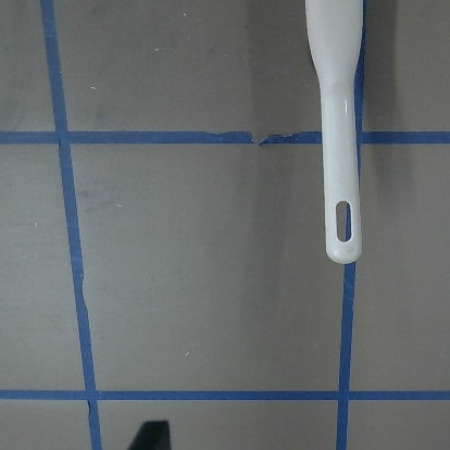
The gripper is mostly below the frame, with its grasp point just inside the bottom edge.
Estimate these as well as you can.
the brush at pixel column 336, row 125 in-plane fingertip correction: Right by 0.022 m, up by 0.120 m.
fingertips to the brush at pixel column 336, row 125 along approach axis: 0.192 m.
